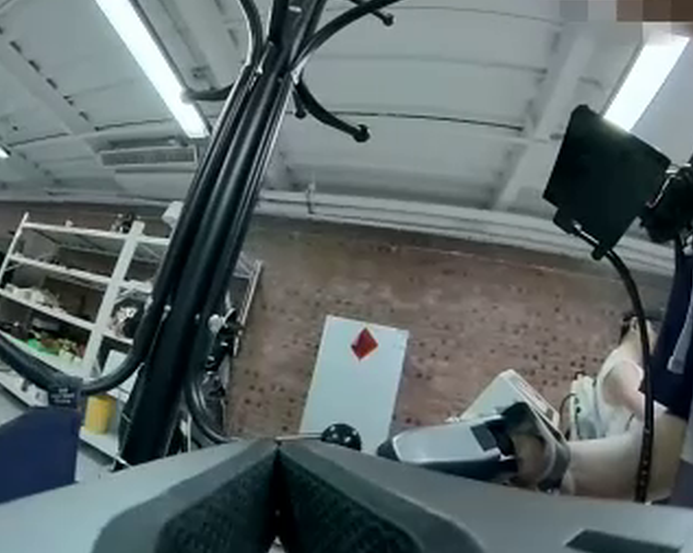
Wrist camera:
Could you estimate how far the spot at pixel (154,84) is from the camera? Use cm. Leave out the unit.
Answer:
156.1
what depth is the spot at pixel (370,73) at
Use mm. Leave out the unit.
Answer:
1843
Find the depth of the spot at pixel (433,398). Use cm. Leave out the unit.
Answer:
237.8
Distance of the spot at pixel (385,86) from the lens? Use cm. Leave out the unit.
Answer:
191.9
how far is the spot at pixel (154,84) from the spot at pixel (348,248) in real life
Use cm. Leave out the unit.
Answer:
191.2
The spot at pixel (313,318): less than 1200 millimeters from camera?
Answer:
nope
